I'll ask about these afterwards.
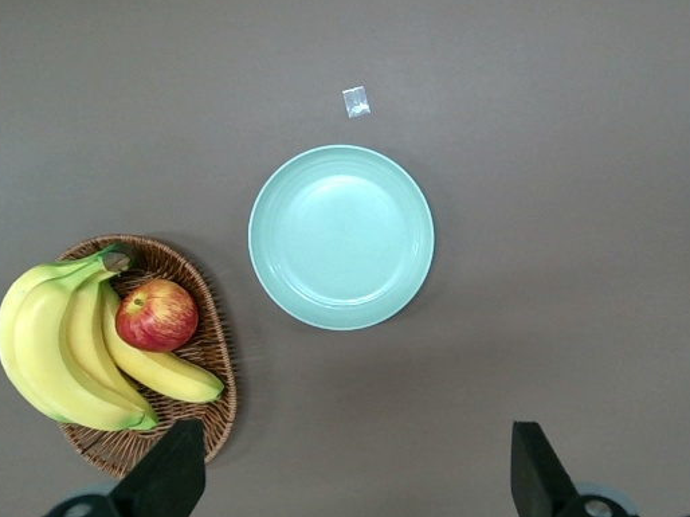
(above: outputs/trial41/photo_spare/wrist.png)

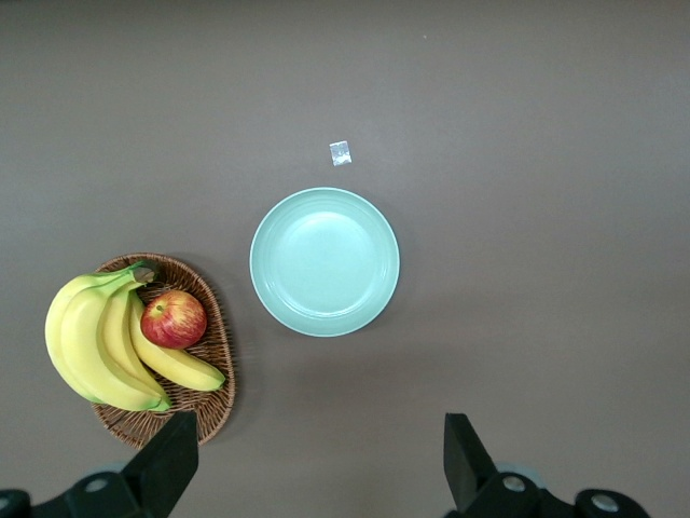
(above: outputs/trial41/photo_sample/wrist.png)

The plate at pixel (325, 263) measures 20.0 cm across.
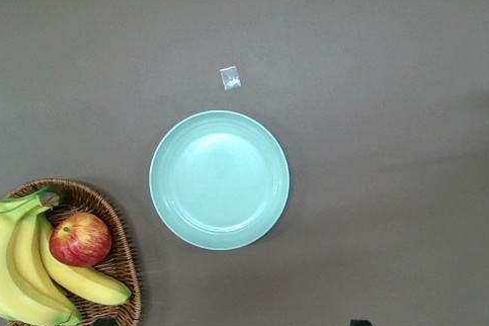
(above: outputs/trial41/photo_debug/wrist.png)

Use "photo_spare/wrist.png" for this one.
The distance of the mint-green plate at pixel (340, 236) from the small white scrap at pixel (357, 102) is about 14.7 cm.
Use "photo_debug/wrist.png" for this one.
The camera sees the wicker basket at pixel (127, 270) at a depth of 56.7 cm.
